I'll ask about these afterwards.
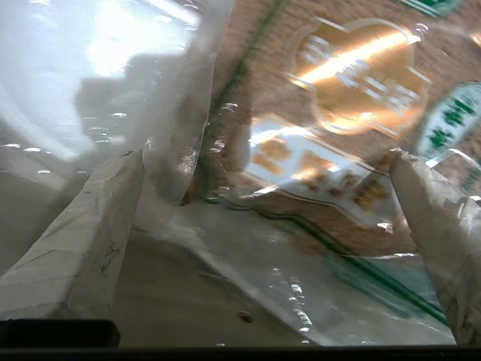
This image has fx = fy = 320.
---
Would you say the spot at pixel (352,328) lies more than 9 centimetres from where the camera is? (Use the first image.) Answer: yep
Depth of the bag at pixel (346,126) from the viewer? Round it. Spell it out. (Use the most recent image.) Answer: fourteen centimetres
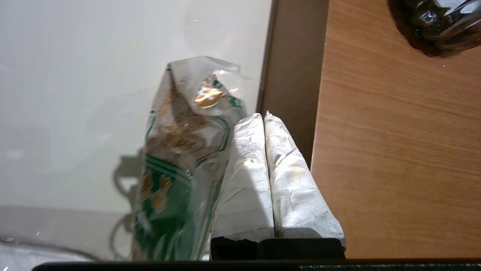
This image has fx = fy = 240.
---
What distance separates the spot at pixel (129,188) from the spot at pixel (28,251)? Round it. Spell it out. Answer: nine centimetres
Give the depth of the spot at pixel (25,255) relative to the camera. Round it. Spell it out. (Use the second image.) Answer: nineteen centimetres
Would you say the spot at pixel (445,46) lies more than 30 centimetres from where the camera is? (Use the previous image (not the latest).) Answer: nope
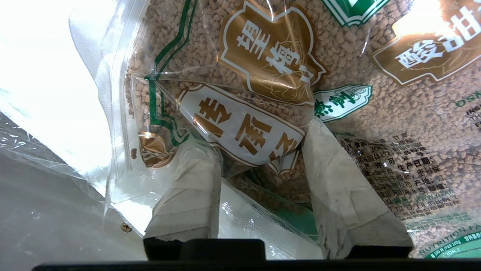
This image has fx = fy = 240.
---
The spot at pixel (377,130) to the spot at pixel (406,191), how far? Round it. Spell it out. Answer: four centimetres
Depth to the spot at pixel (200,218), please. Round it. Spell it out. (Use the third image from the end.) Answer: fifteen centimetres
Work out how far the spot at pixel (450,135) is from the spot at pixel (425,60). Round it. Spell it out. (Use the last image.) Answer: four centimetres
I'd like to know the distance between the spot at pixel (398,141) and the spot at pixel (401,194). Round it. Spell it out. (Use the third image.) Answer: three centimetres
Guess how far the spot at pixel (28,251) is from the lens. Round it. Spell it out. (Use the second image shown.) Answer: nineteen centimetres
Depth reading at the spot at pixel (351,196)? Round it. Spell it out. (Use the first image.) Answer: fourteen centimetres
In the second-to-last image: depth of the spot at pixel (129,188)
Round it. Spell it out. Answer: twenty-two centimetres
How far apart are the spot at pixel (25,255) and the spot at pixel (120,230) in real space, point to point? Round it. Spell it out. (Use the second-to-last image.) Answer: seven centimetres
